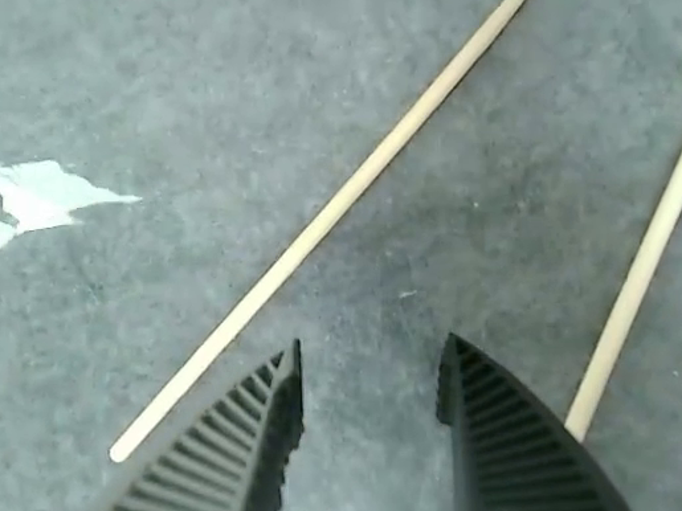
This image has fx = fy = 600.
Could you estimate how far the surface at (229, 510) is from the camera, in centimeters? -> 8.3cm
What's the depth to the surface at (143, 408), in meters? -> 0.160m
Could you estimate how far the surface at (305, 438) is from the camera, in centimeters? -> 15.9cm
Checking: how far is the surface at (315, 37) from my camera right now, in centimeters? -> 15.4cm
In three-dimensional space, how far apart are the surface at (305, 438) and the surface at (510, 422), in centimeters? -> 7.3cm
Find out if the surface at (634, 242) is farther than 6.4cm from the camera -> yes
